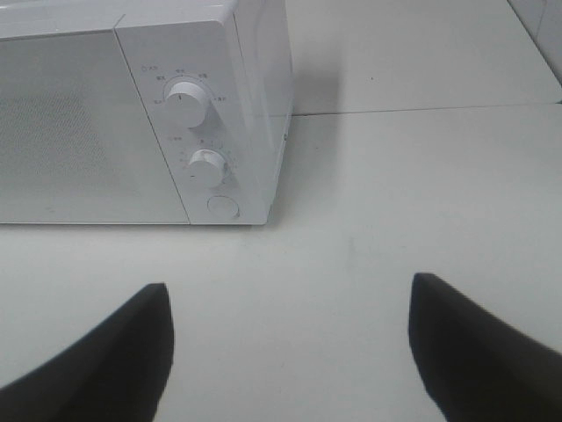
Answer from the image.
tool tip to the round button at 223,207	37.3 cm
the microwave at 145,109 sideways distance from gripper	Left by 12.1 cm
